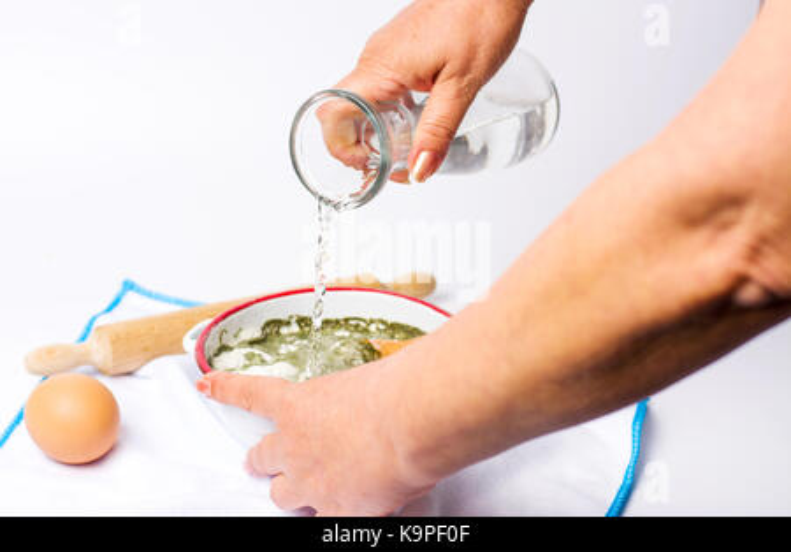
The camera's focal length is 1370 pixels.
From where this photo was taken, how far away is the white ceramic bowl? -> 99.5 cm.
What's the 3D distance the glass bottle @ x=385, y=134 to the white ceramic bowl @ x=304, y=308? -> 18.2 cm.
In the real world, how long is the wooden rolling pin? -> 30.5 cm.
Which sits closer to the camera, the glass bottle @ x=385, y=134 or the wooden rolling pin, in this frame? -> The glass bottle.
